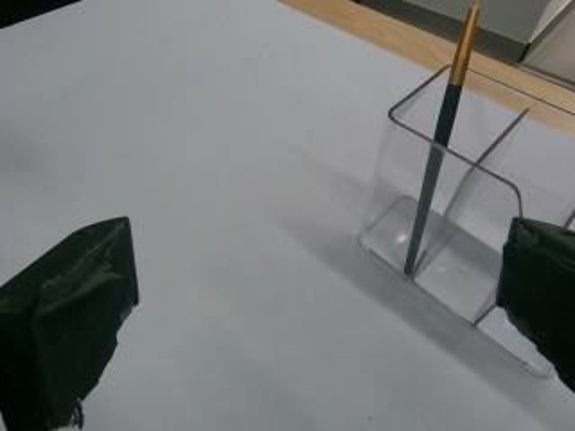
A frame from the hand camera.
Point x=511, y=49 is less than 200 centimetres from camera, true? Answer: yes
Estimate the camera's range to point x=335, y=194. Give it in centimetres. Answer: approximately 27.9 centimetres
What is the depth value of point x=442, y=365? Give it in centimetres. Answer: approximately 20.9 centimetres
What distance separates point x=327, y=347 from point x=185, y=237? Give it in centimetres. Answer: approximately 11.4 centimetres
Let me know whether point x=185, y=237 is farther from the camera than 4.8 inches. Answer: yes
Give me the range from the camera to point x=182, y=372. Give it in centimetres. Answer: approximately 20.5 centimetres
